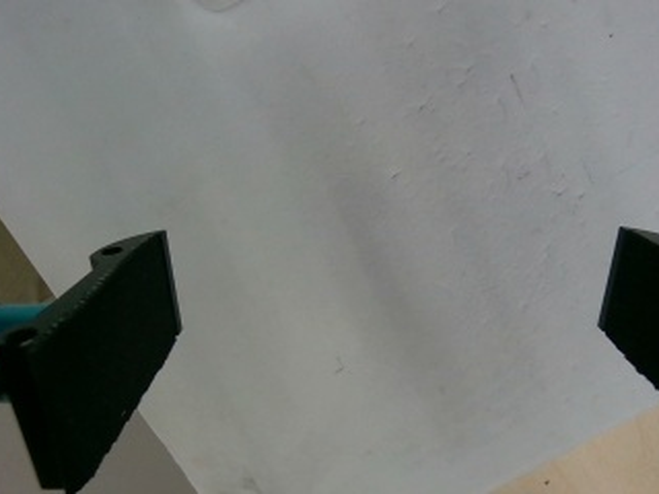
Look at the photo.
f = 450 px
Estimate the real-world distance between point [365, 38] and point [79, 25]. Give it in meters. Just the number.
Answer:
0.125
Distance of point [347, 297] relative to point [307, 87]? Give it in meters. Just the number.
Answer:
0.099
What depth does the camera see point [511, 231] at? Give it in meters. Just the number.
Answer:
0.209
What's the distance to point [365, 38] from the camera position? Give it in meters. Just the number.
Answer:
0.197
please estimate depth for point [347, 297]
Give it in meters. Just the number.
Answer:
0.215
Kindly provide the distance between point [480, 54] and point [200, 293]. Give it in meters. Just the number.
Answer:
0.170
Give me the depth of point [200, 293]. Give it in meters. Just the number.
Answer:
0.216
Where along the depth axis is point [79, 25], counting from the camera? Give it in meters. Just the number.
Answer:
0.197
